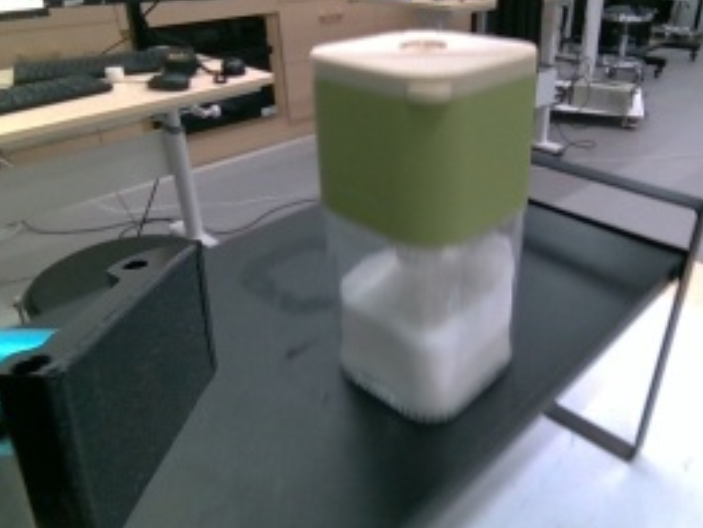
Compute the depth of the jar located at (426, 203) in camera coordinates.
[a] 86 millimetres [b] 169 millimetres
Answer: b
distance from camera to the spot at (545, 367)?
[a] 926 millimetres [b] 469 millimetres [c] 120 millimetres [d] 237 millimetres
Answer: d
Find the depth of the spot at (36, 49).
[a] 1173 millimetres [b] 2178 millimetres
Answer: b
